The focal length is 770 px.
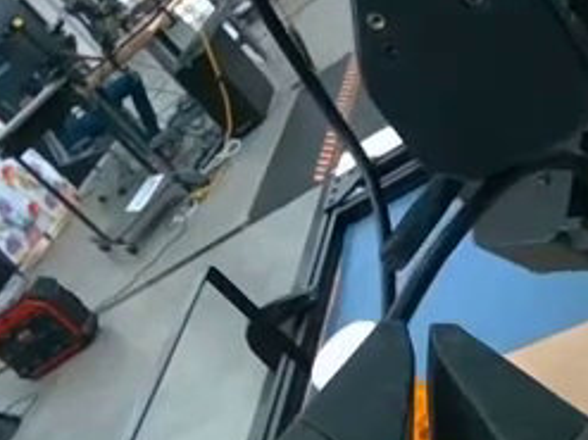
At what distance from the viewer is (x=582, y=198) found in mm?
248

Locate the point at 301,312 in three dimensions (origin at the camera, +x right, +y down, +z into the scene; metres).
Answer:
(0.008, 0.084, 0.697)

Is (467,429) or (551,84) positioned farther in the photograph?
(551,84)

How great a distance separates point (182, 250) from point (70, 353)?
27.79 inches

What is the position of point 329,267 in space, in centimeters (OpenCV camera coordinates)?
(3.6, 4.6, 74.2)

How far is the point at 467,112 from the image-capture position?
0.713 ft

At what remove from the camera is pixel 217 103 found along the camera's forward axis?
14.170ft

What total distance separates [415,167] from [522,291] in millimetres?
249

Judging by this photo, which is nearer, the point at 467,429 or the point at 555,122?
the point at 467,429

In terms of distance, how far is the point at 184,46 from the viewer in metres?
4.235

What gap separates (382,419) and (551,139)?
0.162m

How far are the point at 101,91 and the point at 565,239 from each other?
3.931m

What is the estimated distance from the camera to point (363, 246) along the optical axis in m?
0.742

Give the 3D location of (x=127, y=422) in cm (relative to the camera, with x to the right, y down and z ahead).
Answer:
(-59.6, 73.1, 282.9)

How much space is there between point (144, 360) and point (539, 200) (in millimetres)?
3007

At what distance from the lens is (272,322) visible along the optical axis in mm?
666

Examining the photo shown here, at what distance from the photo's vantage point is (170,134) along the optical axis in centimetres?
432.1

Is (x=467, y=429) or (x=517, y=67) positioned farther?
(x=517, y=67)

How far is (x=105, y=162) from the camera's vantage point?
431.3 centimetres

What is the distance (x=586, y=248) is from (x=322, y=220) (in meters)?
0.591

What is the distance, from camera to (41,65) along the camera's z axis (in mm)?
3798
